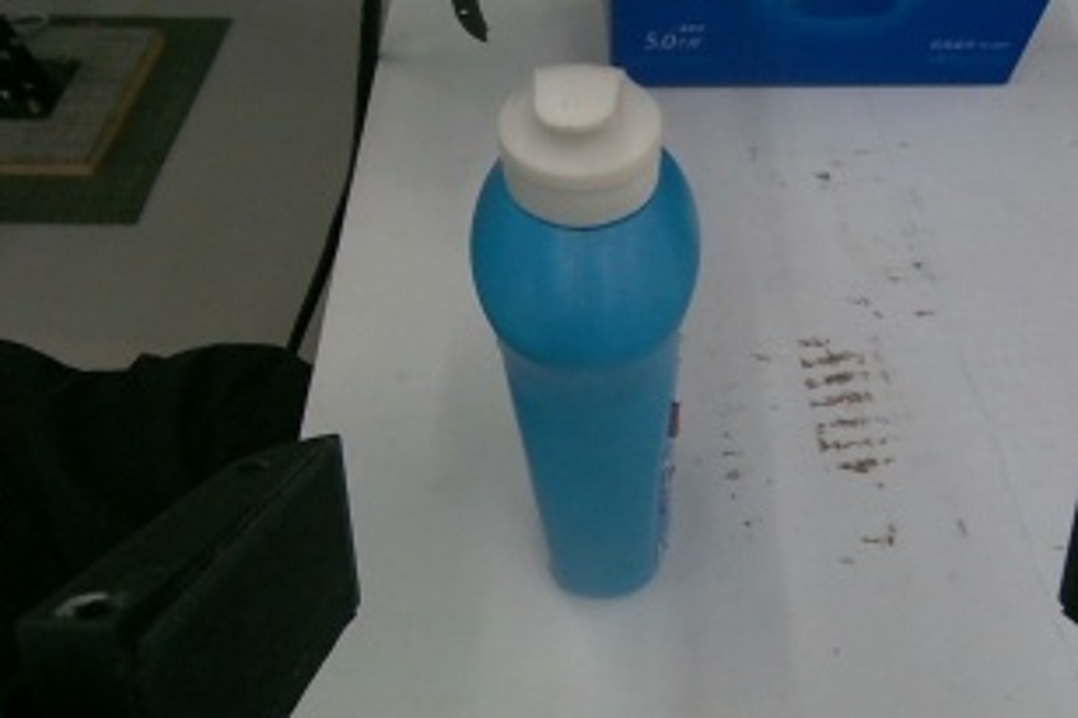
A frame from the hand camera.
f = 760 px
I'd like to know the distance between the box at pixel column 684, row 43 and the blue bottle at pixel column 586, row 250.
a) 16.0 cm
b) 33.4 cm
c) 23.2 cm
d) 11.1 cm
b) 33.4 cm
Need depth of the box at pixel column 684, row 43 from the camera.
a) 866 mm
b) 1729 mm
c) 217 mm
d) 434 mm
d) 434 mm
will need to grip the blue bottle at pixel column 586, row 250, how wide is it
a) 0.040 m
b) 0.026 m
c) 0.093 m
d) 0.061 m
a) 0.040 m
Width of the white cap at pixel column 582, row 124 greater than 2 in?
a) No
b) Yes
a) No
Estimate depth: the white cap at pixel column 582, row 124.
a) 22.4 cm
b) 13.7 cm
b) 13.7 cm
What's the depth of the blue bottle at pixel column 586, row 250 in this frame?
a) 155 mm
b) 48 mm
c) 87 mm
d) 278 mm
a) 155 mm
